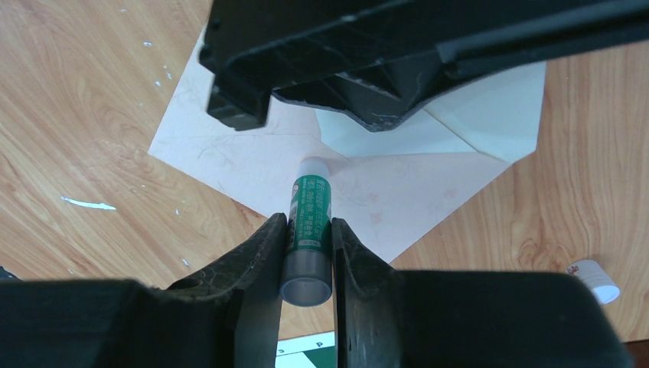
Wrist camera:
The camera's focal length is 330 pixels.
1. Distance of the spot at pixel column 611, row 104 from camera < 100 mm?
no
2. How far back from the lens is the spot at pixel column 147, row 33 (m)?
Maybe 0.144 m.
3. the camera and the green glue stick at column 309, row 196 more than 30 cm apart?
no
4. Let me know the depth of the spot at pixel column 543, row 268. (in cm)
The camera is 21.8 cm from the spot at pixel column 543, row 268.
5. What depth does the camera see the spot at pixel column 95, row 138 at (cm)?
17.7 cm.
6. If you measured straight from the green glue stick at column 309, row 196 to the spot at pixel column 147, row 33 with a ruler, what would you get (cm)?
Around 10.2 cm.
